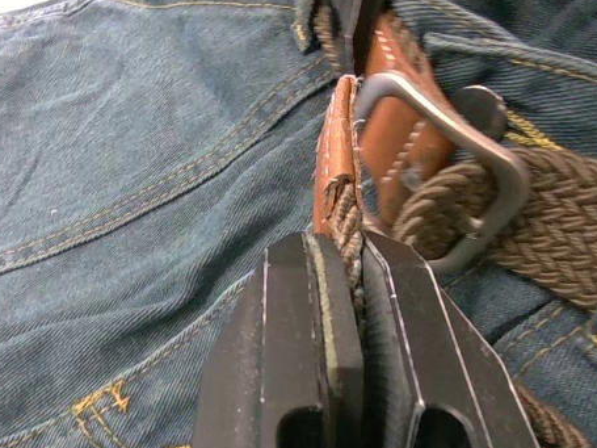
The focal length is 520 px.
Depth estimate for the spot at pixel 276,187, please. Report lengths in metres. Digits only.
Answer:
0.164
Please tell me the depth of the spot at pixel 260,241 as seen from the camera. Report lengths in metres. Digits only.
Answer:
0.160
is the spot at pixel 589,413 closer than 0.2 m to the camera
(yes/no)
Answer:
yes
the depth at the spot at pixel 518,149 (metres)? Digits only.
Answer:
0.111
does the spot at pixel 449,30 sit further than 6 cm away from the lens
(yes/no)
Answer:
yes
